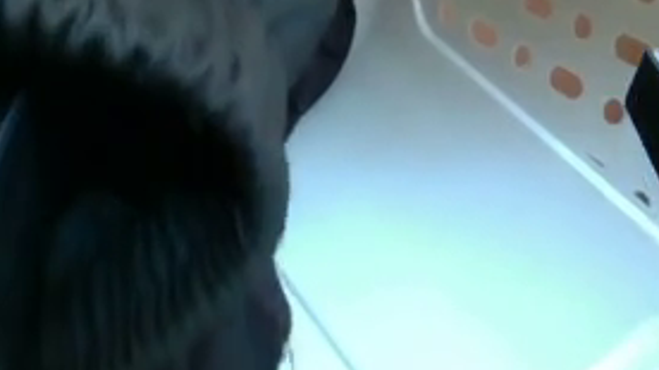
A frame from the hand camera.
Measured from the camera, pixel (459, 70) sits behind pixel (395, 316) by nine centimetres.
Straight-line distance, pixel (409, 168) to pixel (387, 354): twelve centimetres.
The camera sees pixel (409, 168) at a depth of forty-seven centimetres.
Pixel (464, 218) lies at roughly forty-four centimetres from the camera.
